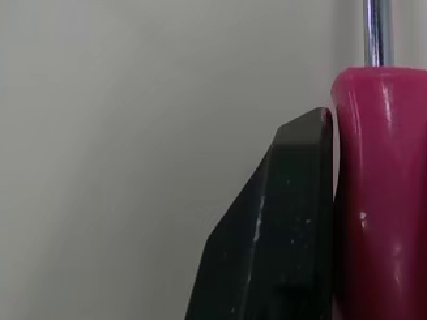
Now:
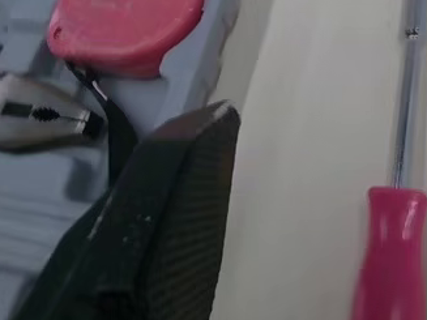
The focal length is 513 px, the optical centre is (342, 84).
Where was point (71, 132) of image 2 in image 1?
out of view
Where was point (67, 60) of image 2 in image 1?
out of view
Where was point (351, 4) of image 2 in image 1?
out of view
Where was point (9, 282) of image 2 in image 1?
out of view
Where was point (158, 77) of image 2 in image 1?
out of view
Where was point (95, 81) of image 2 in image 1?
out of view
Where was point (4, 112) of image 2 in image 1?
out of view
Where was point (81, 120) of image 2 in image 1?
out of view
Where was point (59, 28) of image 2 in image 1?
out of view
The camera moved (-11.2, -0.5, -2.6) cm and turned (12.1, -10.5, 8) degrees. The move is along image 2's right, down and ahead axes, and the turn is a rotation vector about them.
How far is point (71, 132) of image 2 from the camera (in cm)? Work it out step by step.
In image 1: out of view, so can't triangulate
Depth by eye ≈ 16.6 cm
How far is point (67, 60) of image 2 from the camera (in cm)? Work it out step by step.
In image 1: out of view, so can't triangulate
Depth by eye ≈ 18.0 cm
